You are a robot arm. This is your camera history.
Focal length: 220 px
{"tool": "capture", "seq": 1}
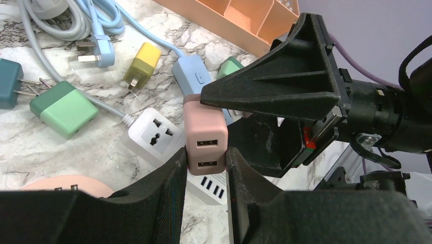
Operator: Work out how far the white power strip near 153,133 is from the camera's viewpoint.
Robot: The white power strip near 153,133 sits 26.0 cm from the camera.
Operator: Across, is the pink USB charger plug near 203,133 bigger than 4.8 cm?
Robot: no
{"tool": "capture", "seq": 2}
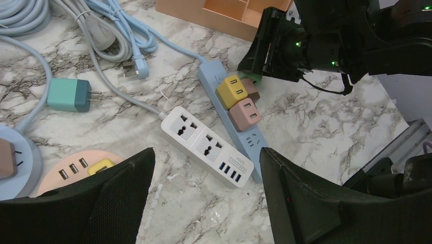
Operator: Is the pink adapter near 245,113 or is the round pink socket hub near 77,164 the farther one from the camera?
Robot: When the pink adapter near 245,113 and the round pink socket hub near 77,164 are compared by camera distance, the farther is the pink adapter.
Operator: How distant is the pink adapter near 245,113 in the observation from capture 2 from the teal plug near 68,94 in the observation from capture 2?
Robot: The estimated distance from the pink adapter near 245,113 in the observation from capture 2 to the teal plug near 68,94 in the observation from capture 2 is 24.4 cm.
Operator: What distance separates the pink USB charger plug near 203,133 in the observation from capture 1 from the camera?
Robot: The pink USB charger plug near 203,133 in the observation from capture 1 has a depth from the camera of 13.1 cm.
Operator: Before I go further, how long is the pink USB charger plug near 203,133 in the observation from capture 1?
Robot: End to end, the pink USB charger plug near 203,133 in the observation from capture 1 spans about 4.6 cm.
